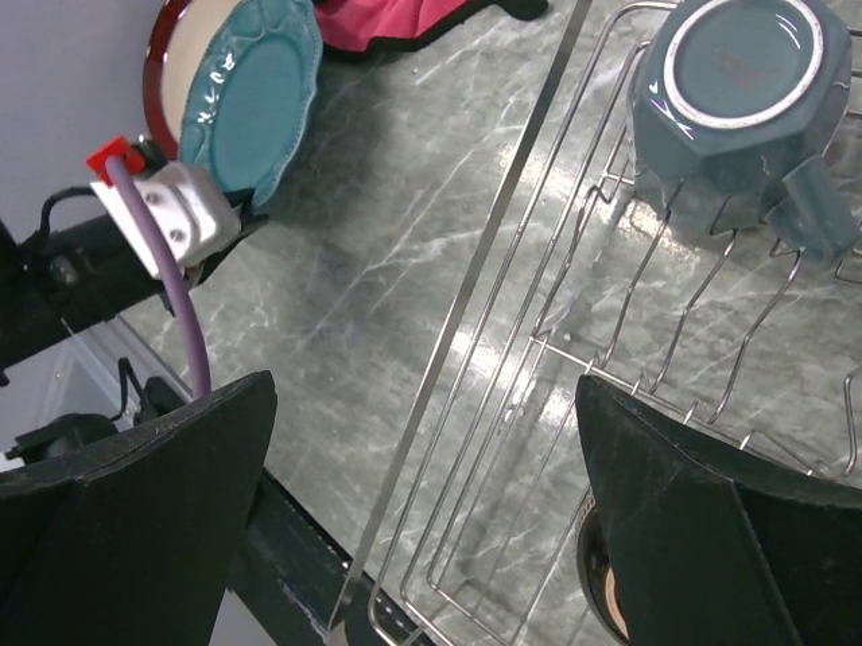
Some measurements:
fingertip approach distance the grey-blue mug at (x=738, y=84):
9.4cm
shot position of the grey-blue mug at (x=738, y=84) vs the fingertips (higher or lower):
Higher
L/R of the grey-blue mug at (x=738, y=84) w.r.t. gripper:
Right
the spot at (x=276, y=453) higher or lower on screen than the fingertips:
Lower
